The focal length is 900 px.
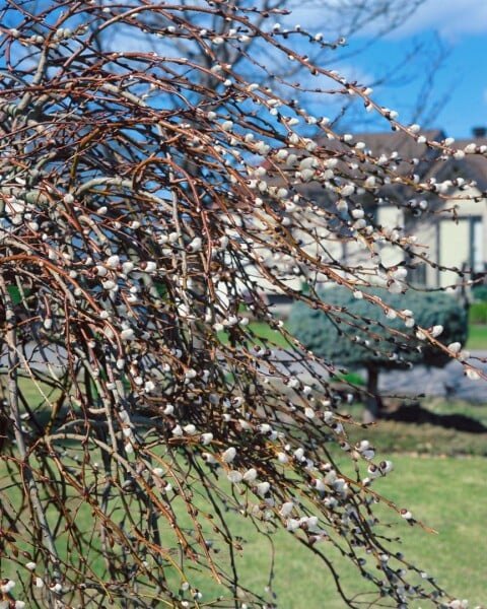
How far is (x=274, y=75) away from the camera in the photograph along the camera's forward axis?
254 centimetres

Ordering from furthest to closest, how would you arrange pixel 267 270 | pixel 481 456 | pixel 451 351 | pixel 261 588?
pixel 481 456
pixel 261 588
pixel 267 270
pixel 451 351

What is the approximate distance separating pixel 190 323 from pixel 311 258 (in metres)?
0.38

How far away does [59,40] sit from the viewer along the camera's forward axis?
108 inches

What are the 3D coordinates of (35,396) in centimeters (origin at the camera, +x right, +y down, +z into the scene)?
(-279, 123, 1202)

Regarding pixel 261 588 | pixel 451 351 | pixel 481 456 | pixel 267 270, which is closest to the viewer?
pixel 451 351

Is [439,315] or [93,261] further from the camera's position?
[439,315]

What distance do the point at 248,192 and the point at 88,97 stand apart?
600 millimetres

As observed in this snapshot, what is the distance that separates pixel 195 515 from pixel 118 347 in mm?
437

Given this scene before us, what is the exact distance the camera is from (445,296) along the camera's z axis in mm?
10992

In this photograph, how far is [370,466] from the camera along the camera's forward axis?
7.53 ft

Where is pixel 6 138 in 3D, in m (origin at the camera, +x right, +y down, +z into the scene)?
(-0.77, -0.54, 2.93)

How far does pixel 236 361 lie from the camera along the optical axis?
2.41m

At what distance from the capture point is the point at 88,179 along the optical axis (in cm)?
316

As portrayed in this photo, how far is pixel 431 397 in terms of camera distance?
13227 millimetres

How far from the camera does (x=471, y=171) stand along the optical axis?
3312 cm

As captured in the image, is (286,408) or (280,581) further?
(280,581)

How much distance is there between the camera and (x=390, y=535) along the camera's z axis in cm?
683

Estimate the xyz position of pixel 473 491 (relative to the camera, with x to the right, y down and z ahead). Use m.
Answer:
(2.07, 1.68, 8.09)

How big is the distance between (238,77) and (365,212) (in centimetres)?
54

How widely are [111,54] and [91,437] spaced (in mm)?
1200

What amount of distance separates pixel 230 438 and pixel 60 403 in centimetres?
56

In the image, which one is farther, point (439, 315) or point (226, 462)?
point (439, 315)
